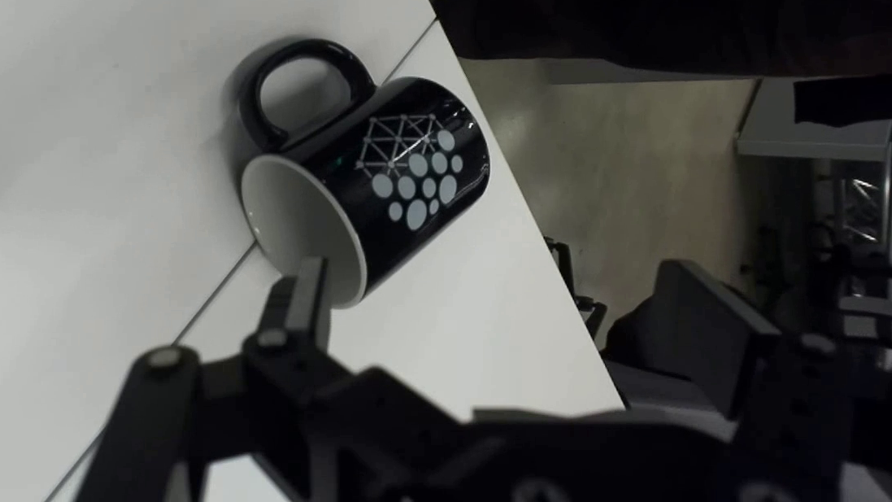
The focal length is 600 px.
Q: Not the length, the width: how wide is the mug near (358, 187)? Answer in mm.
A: 115 mm
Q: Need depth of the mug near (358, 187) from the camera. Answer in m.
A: 0.242 m
